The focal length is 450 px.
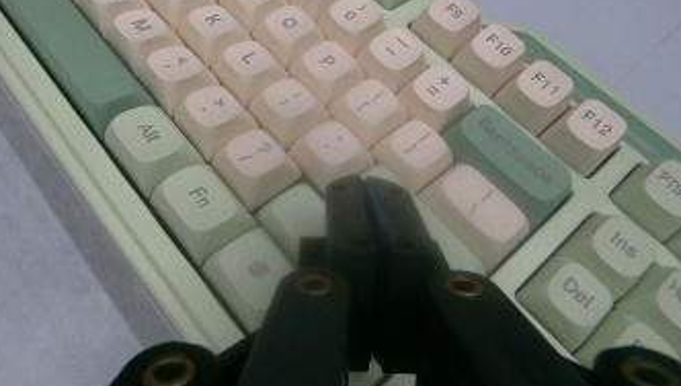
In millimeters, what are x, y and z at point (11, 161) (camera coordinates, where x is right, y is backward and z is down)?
(-101, -133, -10)

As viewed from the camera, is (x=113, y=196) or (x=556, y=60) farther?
(x=556, y=60)

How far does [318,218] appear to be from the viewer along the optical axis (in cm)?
9.8

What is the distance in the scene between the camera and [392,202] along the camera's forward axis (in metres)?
0.090

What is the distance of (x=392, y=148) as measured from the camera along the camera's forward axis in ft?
0.407

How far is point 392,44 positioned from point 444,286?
0.092 metres

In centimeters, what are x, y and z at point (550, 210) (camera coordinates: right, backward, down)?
(5.9, -12.6, 0.5)

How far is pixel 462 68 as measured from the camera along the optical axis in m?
0.146

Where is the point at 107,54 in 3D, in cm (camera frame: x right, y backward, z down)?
(-6.6, -12.5, -4.0)

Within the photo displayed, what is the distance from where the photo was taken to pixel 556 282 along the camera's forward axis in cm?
11.1

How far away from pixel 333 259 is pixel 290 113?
0.058 m

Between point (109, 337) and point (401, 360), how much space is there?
0.079m

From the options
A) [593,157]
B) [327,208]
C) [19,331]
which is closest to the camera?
[327,208]

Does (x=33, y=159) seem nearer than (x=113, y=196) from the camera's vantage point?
No

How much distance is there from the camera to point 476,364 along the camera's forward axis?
56mm

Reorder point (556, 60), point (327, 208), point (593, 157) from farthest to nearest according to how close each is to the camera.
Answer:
point (556, 60)
point (593, 157)
point (327, 208)

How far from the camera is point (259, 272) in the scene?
0.100m

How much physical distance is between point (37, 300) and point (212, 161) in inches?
2.32

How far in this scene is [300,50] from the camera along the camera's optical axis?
13.8cm

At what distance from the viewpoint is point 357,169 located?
0.120 meters

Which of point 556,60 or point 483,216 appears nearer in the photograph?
point 483,216

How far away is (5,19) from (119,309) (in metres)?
0.096

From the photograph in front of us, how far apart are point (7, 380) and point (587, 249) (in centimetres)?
14.8
